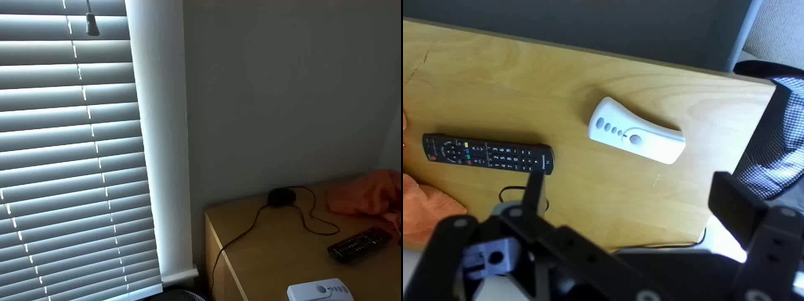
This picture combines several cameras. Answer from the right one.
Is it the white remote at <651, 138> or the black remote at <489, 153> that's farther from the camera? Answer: The black remote is farther.
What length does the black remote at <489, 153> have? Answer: 8.4 in.
